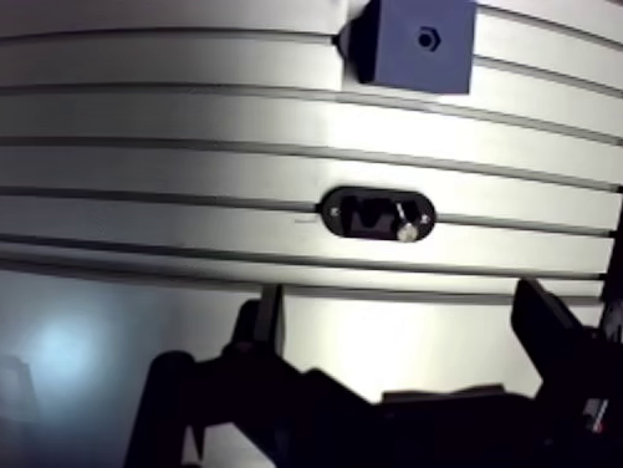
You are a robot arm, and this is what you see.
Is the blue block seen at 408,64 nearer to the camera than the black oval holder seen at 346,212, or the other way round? the blue block
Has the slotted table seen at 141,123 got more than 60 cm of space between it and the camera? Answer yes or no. no
